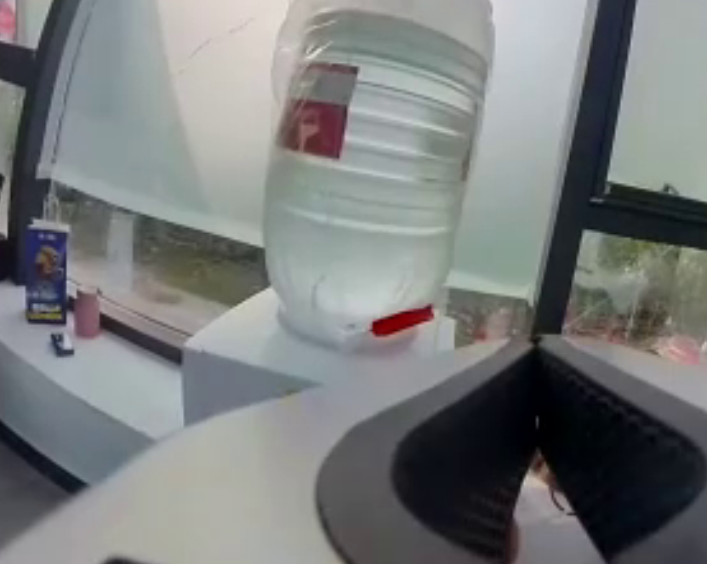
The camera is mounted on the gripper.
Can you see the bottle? Yes.
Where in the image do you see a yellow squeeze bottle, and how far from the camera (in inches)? I can't see the yellow squeeze bottle here.
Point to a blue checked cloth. No blue checked cloth in view, so I can't say.
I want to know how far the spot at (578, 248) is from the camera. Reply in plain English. Depth: 32 in.
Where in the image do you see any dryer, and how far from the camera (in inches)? The camera can't see the dryer from here.
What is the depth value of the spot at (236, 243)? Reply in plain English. It's about 45 in away.
